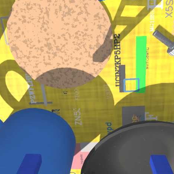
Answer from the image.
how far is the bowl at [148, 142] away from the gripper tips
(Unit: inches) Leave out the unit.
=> 4.4
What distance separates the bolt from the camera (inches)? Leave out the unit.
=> 6.9
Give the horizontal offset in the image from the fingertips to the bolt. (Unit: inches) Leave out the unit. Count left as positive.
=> -2.6
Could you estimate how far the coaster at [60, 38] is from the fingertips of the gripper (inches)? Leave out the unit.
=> 4.4
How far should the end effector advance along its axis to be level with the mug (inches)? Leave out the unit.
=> 1.5
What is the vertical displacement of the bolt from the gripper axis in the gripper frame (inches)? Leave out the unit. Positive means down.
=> -2.2
